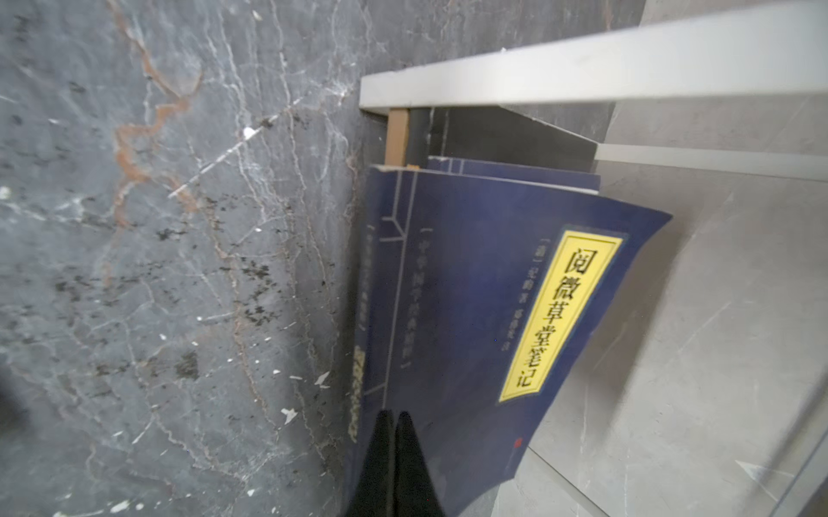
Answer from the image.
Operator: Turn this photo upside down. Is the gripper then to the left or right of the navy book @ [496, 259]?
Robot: right
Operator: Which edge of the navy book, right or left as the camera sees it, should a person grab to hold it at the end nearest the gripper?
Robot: left
